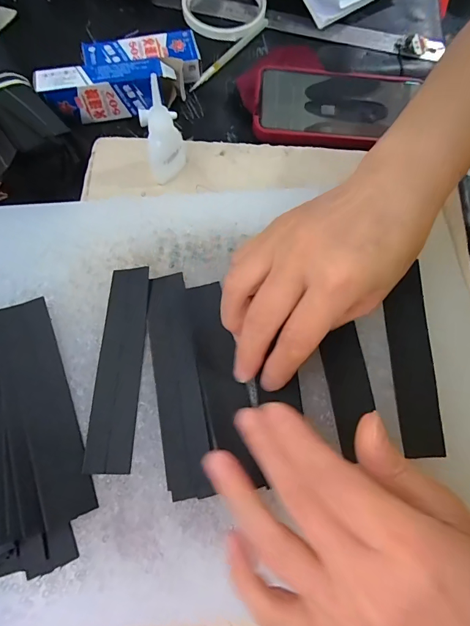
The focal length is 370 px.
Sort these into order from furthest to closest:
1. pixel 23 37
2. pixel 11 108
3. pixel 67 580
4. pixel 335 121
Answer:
pixel 23 37 > pixel 335 121 > pixel 11 108 > pixel 67 580

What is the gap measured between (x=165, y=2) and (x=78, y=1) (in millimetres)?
109

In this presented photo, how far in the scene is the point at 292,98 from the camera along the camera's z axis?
339mm

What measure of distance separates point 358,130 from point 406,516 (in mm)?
311

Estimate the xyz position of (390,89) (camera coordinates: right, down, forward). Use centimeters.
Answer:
(14.7, -21.1, 34.8)

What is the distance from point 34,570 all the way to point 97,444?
0.066m

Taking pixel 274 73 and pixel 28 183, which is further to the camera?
pixel 274 73

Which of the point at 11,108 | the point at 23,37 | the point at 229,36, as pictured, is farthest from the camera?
the point at 23,37

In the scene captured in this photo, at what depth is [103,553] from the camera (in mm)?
194

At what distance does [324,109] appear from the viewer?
0.336 metres

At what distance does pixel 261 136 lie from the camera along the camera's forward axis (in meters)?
0.328

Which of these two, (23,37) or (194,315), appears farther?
(23,37)

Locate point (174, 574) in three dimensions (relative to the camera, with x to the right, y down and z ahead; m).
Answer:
(-0.031, 0.136, 0.190)

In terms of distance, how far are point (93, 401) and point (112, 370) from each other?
0.021 meters

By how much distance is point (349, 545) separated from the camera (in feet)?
0.473

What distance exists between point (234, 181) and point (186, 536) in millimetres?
245

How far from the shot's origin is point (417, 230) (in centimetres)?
18.9

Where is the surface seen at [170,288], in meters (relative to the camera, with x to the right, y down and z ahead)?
(-0.042, -0.016, 0.239)

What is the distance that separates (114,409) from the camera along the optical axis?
0.720 feet

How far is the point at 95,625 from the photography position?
183 mm

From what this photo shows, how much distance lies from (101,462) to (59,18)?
0.523m

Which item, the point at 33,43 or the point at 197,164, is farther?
the point at 33,43

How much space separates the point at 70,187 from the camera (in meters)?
0.317
